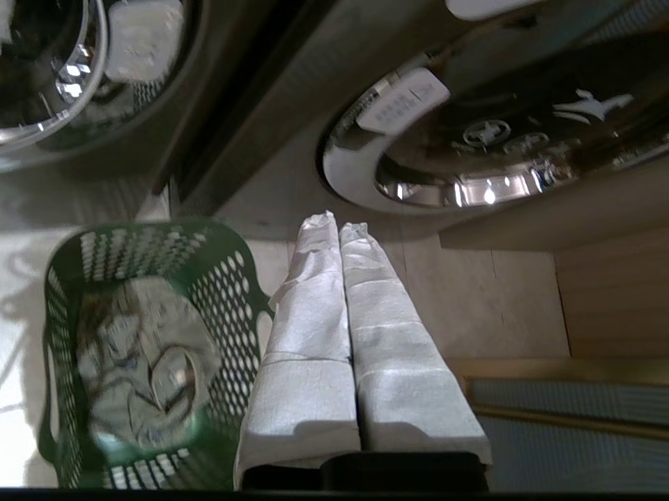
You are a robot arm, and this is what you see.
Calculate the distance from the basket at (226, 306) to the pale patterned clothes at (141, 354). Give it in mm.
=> 196 millimetres
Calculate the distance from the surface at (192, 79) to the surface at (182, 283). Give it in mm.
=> 465 millimetres
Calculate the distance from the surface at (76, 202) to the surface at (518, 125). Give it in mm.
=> 664 millimetres
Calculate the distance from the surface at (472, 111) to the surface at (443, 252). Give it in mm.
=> 795 millimetres
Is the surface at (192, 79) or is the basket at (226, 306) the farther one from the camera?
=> The basket at (226, 306)
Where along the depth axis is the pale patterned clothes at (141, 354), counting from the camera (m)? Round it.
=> 0.76 metres
